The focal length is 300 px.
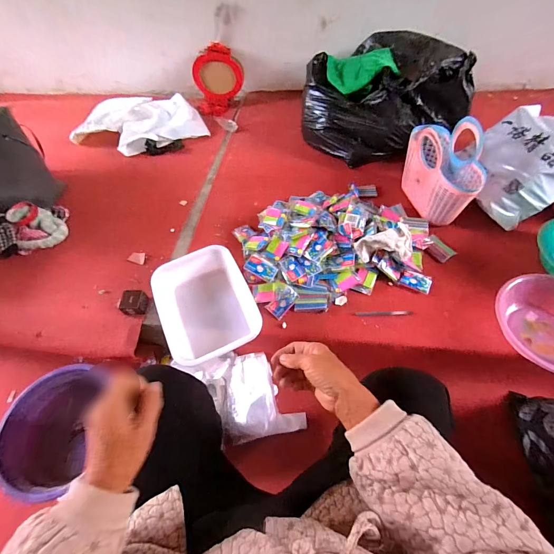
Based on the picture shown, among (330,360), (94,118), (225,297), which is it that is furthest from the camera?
(94,118)

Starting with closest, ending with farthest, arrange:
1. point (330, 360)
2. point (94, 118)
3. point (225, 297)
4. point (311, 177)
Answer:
1. point (330, 360)
2. point (225, 297)
3. point (311, 177)
4. point (94, 118)

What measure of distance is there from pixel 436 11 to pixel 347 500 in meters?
1.919

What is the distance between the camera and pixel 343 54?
1.349 meters

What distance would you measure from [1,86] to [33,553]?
2075 mm

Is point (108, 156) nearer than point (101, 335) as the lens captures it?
No

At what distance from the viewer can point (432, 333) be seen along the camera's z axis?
2.365ft

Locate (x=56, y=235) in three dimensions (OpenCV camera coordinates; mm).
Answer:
(-675, -127, 934)

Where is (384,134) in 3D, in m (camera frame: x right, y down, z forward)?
(0.347, -0.461, 0.983)

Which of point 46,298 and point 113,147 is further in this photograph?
point 113,147

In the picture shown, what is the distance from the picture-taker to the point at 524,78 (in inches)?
53.29

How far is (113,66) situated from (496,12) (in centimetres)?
170.1

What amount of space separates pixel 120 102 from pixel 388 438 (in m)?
1.639

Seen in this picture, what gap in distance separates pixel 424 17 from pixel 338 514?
1934 mm

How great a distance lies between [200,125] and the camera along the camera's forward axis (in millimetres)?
1265

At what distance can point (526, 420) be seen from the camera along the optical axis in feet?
2.211

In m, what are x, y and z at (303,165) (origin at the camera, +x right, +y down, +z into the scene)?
(0.098, -0.418, 1.146)

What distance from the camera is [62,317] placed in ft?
2.730

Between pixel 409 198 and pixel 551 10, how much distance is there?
1.074 meters

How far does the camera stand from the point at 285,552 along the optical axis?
25.9cm

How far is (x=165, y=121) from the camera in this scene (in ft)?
4.172

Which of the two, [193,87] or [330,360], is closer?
[330,360]

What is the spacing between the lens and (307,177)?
1087mm
